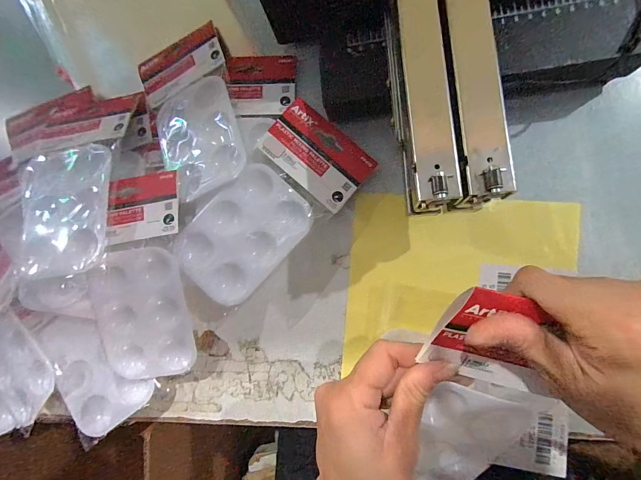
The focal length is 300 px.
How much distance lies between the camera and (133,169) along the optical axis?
0.978 feet

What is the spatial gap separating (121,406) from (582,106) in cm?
51.5

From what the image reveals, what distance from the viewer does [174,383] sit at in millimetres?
320

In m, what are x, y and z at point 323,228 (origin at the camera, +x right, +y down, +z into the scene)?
(0.003, -0.012, 0.303)

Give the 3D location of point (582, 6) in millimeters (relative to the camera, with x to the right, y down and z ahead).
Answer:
(202, -181, 232)

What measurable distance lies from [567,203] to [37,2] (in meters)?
0.62

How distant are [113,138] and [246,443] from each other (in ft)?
1.65

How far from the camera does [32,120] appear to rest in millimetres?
320

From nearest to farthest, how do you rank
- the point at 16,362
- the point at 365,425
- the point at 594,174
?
1. the point at 365,425
2. the point at 594,174
3. the point at 16,362

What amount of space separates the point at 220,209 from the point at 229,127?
0.08m

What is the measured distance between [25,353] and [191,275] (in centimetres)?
19.4

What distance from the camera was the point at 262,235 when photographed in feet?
0.92

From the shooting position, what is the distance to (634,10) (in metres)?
0.23

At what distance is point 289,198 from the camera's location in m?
0.28

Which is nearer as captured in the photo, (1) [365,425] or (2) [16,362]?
(1) [365,425]

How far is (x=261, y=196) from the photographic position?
28.0cm

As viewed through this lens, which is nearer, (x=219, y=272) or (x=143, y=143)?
(x=219, y=272)

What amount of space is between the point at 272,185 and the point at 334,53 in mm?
128

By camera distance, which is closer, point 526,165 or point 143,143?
point 526,165

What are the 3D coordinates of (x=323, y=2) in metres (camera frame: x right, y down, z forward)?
(0.002, -0.197, 0.248)

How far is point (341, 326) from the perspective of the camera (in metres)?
0.30

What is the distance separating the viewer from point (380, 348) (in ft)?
0.59

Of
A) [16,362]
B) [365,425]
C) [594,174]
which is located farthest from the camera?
[16,362]
